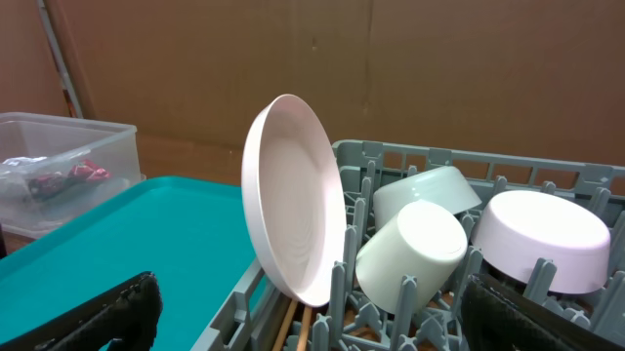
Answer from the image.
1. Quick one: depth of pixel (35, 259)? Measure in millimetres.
378 millimetres
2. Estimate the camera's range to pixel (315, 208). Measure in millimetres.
337 millimetres
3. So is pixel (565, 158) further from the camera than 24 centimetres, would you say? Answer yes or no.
yes
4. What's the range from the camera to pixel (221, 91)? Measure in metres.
0.696 metres
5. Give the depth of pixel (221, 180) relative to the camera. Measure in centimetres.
58.0 centimetres
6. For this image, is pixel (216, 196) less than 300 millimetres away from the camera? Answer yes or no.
no
